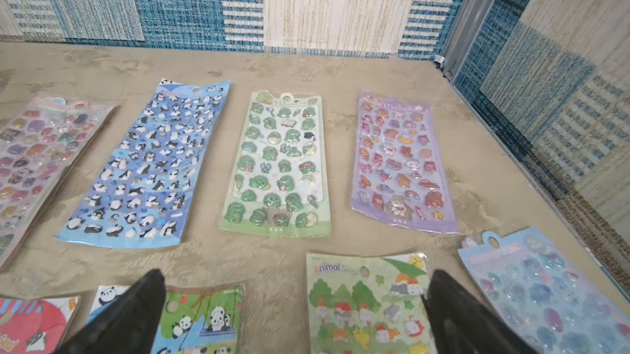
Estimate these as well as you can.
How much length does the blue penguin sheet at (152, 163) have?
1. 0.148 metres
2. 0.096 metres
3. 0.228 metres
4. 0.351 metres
3.
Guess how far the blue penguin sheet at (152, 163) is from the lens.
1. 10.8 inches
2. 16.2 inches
1.
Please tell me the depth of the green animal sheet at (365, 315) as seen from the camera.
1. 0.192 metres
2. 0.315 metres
1.
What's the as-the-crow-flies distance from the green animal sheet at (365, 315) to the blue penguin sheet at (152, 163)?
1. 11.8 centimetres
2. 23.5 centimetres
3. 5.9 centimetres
2.
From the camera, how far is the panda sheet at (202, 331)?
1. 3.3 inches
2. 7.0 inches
2.
